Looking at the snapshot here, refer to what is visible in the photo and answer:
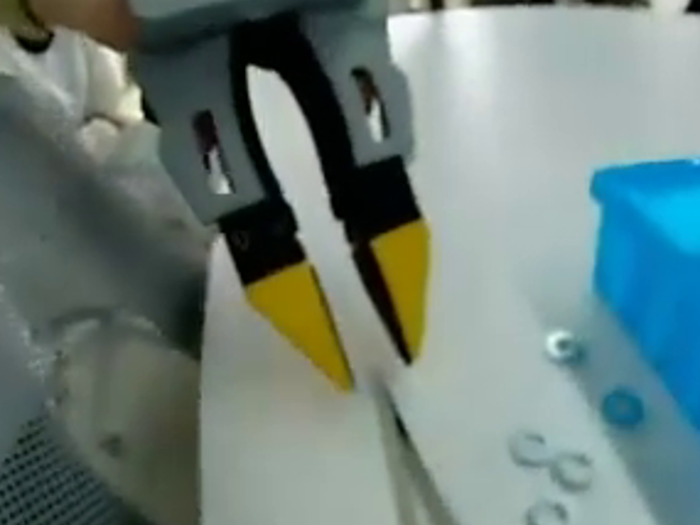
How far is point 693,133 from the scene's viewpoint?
0.320 m

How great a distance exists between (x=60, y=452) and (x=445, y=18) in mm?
688

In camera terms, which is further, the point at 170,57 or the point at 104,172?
the point at 104,172

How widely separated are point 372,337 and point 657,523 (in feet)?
0.421

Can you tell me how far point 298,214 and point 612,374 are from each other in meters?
0.189

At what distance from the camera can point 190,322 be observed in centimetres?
25.9

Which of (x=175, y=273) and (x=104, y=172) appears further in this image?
(x=175, y=273)

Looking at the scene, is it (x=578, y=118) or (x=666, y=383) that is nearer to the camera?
(x=666, y=383)

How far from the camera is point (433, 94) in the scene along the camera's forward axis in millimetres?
419

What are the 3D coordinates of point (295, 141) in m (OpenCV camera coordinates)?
(-0.043, -0.090, 0.381)

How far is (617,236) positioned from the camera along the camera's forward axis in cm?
17.7

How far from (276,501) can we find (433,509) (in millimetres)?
53

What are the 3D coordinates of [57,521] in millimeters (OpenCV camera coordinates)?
(-113, 84, 152)

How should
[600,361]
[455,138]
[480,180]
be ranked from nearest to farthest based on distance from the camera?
[600,361] < [480,180] < [455,138]

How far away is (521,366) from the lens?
0.183 metres

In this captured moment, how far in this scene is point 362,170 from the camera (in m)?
0.168

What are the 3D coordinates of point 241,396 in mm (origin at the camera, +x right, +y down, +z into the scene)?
(-44, 50, 198)

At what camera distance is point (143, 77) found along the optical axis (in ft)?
0.500

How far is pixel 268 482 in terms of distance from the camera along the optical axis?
166 mm

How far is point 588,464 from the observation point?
0.145 meters

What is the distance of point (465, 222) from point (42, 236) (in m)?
0.206

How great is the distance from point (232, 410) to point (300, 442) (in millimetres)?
34

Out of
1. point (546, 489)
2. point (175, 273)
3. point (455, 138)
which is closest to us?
point (546, 489)
